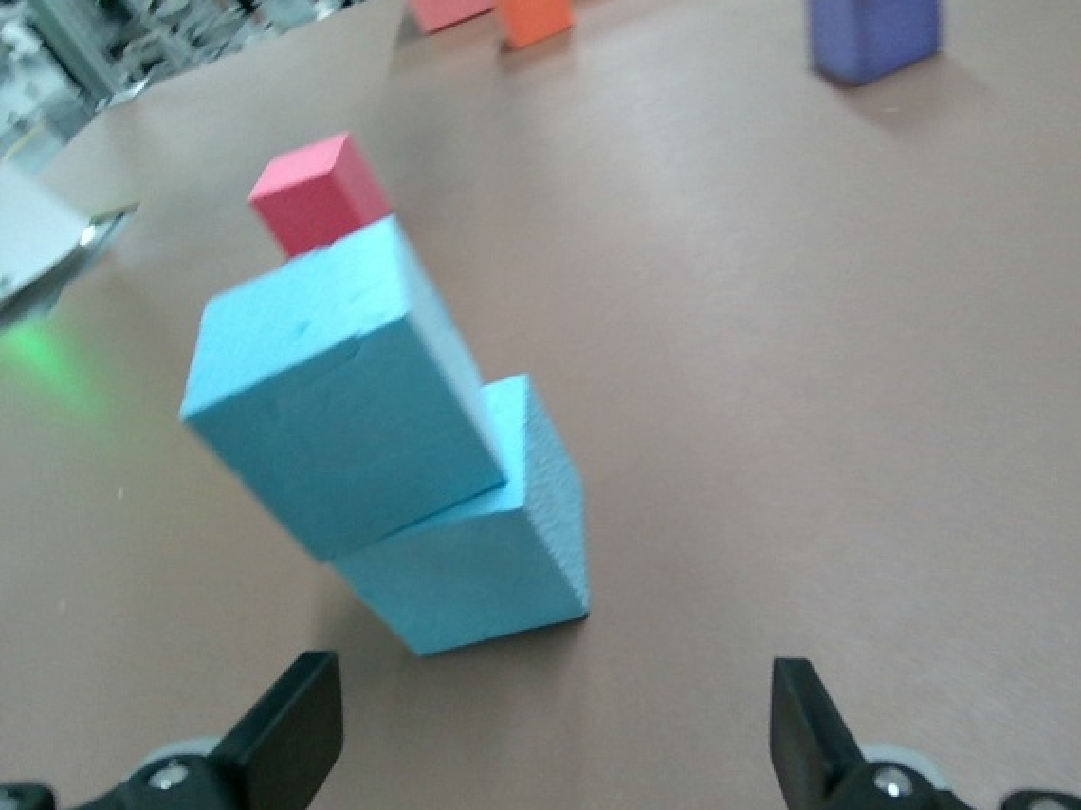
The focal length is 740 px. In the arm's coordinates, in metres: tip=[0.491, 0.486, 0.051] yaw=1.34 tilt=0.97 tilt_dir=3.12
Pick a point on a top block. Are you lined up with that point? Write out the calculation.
Top block: pixel (340, 387)
Spot straight below the gripper: (637, 771)
Offset right in the image ≈ -0.040 m
Offset up in the image ≈ 0.054 m
Image right, in the arm's axes = (cos(yaw), sin(yaw)) = (cos(1.34), sin(1.34)) = (0.229, 0.973)
Image up, in the arm's axes = (-sin(yaw), cos(yaw)) = (-0.973, 0.229)
Move = offset right × image right + offset up × image up = -0.040 × (0.229, 0.973) + 0.054 × (-0.973, 0.229) = (-0.062, -0.027) m
New position = tip + move = (0.491, 0.486) + (-0.062, -0.027) = (0.429, 0.459) m
Distance to move = √((-0.062)² + (-0.027)²) = 0.068 m
Lined up (within 0.02 m)? 0.068 ≥ 0.02, so no
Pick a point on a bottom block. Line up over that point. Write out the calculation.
Bottom block: pixel (488, 551)
Spot straight below the gripper: (637, 771)
Offset right in the image ≈ -0.033 m
Offset up in the image ≈ 0.054 m
Image right, in the arm's axes = (cos(yaw), sin(yaw)) = (cos(1.34), sin(1.34)) = (0.229, 0.973)
Image up, in the arm's axes = (-sin(yaw), cos(yaw)) = (-0.973, 0.229)
Move = offset right × image right + offset up × image up = -0.033 × (0.229, 0.973) + 0.054 × (-0.973, 0.229) = (-0.060, -0.020) m
New position = tip + move = (0.491, 0.486) + (-0.060, -0.020) = (0.431, 0.466) m
Distance to move = √((-0.060)² + (-0.020)²) = 0.063 m
Lined up to begin with (within 0.02 m)? 0.063 ≥ 0.02, so no
